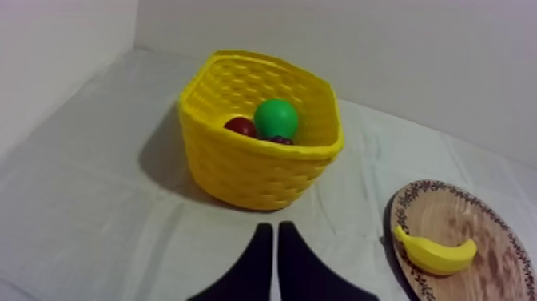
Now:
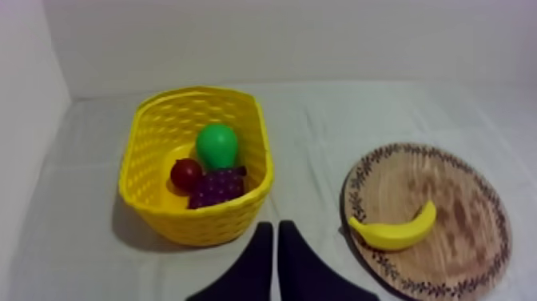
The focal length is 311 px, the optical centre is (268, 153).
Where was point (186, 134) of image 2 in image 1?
[246, 104]
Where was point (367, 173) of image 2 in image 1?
[414, 197]
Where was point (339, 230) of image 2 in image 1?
[379, 239]
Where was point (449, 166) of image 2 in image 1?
[487, 217]
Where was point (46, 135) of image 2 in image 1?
[100, 61]
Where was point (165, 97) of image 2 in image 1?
[242, 56]
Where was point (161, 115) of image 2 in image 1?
[231, 73]
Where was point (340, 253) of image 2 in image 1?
[378, 260]
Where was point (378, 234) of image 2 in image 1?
[423, 247]
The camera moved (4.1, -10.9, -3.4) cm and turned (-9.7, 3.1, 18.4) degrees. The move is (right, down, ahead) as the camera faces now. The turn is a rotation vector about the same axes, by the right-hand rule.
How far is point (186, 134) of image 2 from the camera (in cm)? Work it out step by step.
In image 1: (246, 104)
Lens distortion: small
With the camera's turn undone = (246, 104) rotated by (9.7, -3.1, -18.4) degrees = (204, 61)
Parallax in y = 61 − 134 = -73 px
Pixels from centre = 61 − 153 = -92 px
Depth = (focal length × move down − pixels from centre × move ahead) ÷ parallax = (311 × (-10.9) − (-92) × (-3.4)) ÷ (-73) = (-3389.9 − 312.8) ÷ (-73) = -3702.7 ÷ (-73) = 50.7 cm
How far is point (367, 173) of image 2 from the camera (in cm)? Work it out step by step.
In image 1: (414, 197)
Lens distortion: too large to triangulate
Estimated depth ≈ 48.3 cm
